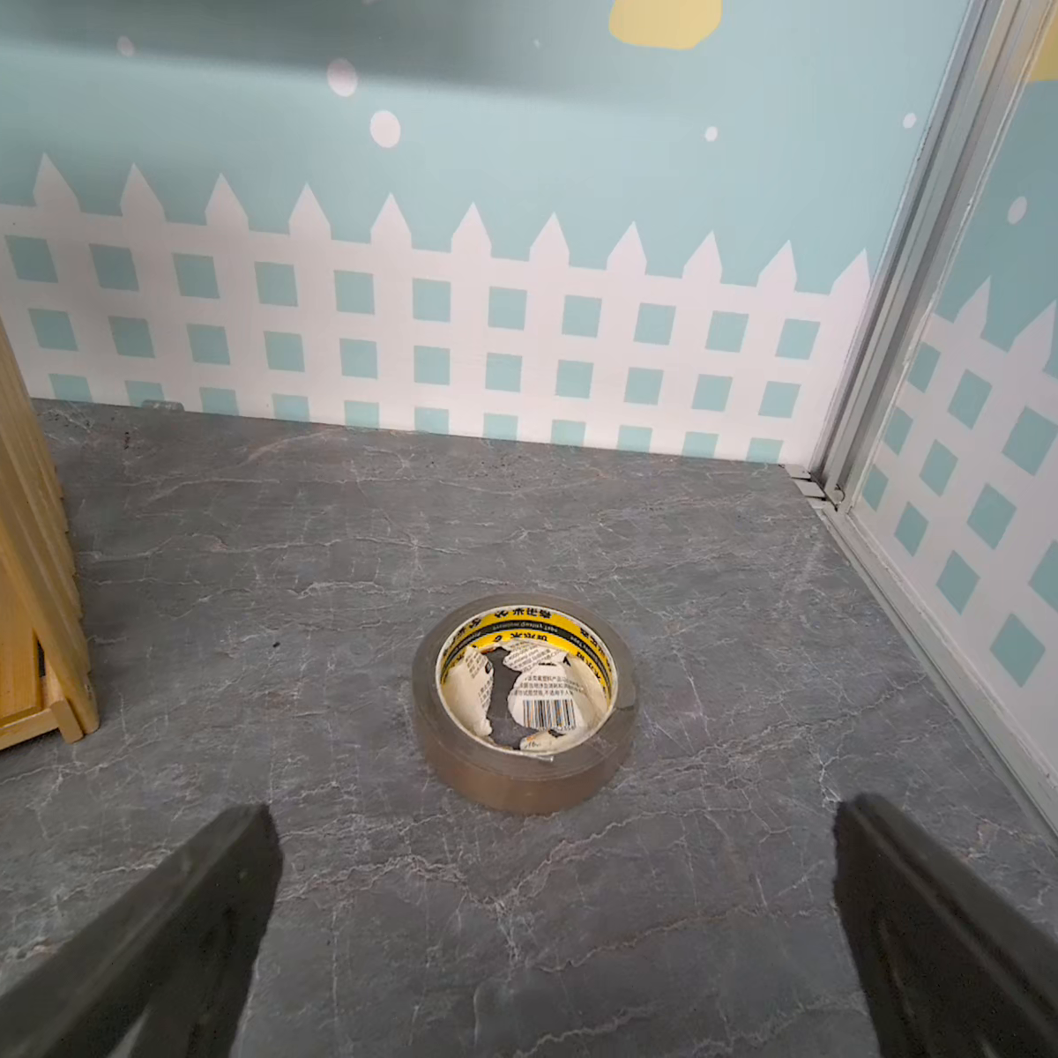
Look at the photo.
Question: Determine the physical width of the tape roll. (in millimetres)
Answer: 93 millimetres.

